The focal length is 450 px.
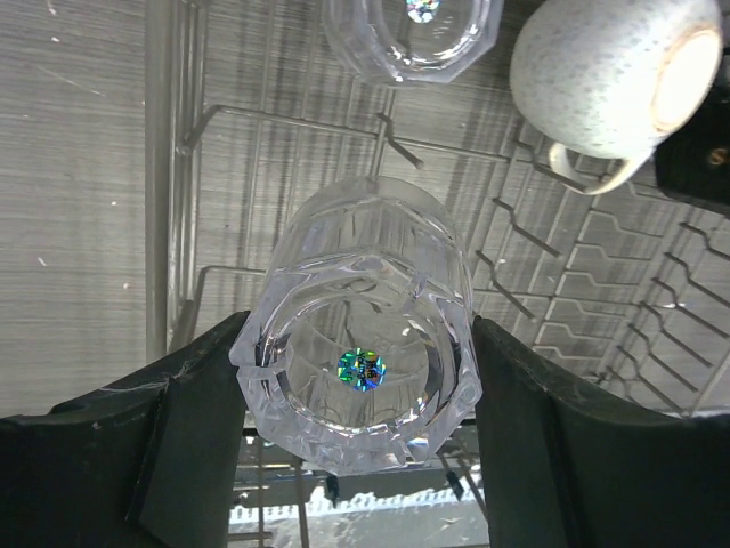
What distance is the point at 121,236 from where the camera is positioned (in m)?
0.322

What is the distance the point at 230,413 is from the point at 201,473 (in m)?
0.023

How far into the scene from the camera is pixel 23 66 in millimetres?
264

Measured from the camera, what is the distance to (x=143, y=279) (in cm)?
34.0

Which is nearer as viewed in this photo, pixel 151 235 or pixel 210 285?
pixel 151 235

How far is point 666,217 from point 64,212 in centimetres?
50.1

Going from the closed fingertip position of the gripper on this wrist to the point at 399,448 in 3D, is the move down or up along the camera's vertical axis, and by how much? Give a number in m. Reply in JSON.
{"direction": "down", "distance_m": 0.029}

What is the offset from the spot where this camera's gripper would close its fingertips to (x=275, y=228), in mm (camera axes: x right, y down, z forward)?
(-67, -53, 196)

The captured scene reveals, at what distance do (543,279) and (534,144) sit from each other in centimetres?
13.1

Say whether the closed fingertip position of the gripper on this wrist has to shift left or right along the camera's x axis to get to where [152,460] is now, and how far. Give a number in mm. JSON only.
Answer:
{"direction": "left", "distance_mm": 35}

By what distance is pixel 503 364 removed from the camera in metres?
0.108

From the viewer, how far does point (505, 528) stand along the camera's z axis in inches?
4.12

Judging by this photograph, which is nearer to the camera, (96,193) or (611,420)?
(611,420)

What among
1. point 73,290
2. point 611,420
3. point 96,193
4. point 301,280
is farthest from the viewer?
point 73,290

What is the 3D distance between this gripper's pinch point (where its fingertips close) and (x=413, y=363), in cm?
3.3

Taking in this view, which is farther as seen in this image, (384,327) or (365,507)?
(365,507)

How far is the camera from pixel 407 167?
1.139ft

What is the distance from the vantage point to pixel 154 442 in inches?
3.05

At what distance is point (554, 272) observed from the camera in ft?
1.391

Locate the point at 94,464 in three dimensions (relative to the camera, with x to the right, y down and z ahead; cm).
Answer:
(-3.7, 2.6, 6.0)

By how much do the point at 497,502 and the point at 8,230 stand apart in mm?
349

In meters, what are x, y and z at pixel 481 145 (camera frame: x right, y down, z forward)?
(0.092, -0.103, 0.353)

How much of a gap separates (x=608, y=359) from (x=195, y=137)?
483 millimetres

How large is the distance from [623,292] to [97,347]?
493 millimetres

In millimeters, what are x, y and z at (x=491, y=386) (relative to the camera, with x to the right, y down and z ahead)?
(33, 29, 117)

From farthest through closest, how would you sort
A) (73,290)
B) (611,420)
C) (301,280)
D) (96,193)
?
(73,290), (96,193), (301,280), (611,420)

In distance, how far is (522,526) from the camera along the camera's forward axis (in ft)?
0.309
